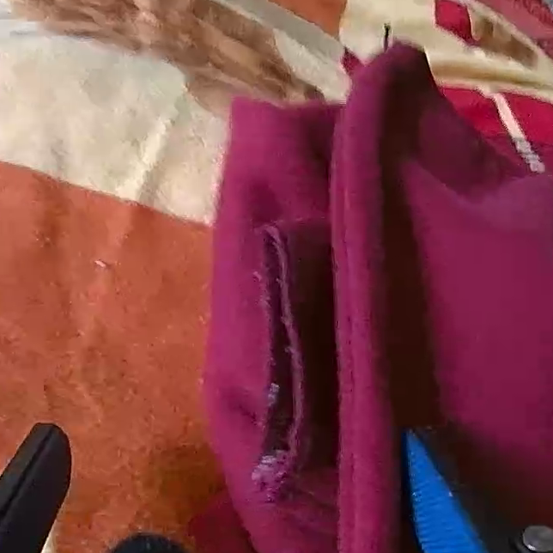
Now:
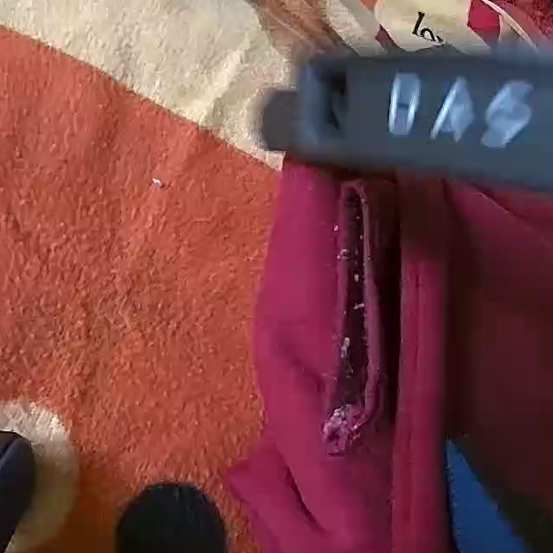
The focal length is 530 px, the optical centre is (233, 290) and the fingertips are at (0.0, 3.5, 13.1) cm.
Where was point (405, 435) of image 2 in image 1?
[348, 465]
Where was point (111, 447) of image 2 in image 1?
[82, 509]
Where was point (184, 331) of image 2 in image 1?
[141, 397]
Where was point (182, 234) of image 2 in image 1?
[130, 308]
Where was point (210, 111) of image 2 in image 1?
[142, 185]
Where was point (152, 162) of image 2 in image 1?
[95, 246]
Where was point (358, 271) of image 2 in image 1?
[282, 314]
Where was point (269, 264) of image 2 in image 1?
[210, 322]
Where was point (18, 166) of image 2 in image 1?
out of view
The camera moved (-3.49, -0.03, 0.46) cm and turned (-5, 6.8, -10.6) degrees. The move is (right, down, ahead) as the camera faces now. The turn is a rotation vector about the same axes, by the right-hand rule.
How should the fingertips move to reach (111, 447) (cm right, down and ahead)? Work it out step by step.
Same point in image 1: (82, 509)
Lens distortion: too large to triangulate
Estimated depth ~ 11.9 cm
Right of the camera ~ -2.9 cm
Down from the camera ~ 3.7 cm
From the fingertips = (right, down, depth) - fingertips = (-2.9, 3.7, 11.9) - (0.0, 3.5, 13.1) = (-2.9, 0.2, -1.2) cm
Between the fingers? maybe
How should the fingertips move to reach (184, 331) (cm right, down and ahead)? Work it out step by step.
Same point in image 1: (141, 397)
Lens distortion: small
Corrected for the turn = (141, 397) rotated by (5, -6.8, 10.6) degrees = (62, 327)
Shift in x = 62 - 184 = -122 px
Pixels from centre = 62 - 233 = -171 px
Depth = (focal length * move right - pixels from centre * move ahead) / shift = (530 * (-3.49) - (-171) * 0.46) / (-122) = (-1849.7 - (-78.66)) / (-122) = -1771.04 / (-122) = 14.5 cm
Right of the camera = (x - centre x) * depth / focal length = (184 - 233) * 14.5 / 530 = -1.3 cm
Down from the camera = (y - centre y) * depth / focal length = (331 - 290) * 14.5 / 530 = 1.1 cm
From the fingertips = (right, down, depth) - fingertips = (-1.3, 1.1, 14.5) - (0.0, 3.5, 13.1) = (-1.3, -2.4, 1.4) cm
Between the fingers? no
